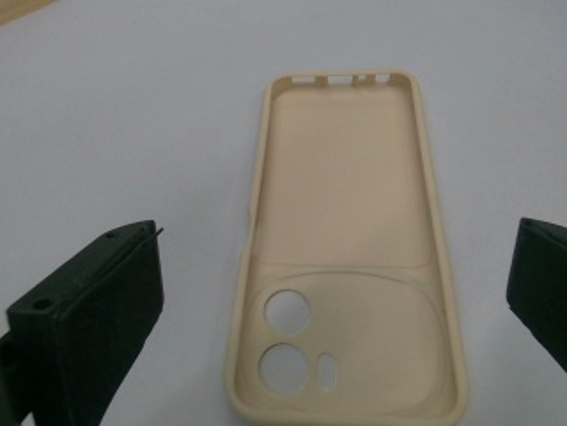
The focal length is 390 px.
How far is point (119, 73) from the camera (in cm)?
24.1
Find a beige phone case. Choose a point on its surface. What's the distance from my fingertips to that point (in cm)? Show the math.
Where the fingertips would meet: pixel (325, 238), depth ≈ 11.4 cm
Beige phone case: pixel (346, 357), depth ≈ 14.1 cm
Forward = object depth − fingertip depth = 14.1 − 11.4 = 2.7 cm
Right of the fingertips ≈ 1.0 cm
Down from the fingertips ≈ 4.6 cm
Distance = √(forward² + right² + down²) = √(2.7² + 1.0² + 4.6²) = 5.4 cm
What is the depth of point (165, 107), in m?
0.221
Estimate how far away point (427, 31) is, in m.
0.236
